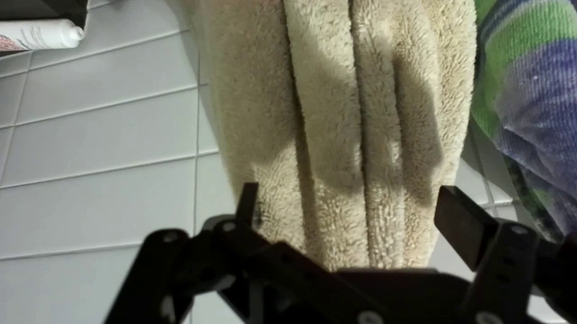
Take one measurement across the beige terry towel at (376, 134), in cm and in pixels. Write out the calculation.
True size ≈ 13.4 cm
Edge pixels: (217, 134), (464, 134)
Size in the image = 464 − 217 = 247 px
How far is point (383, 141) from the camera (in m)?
0.158
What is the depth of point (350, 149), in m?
0.152
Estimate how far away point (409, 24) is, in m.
0.169
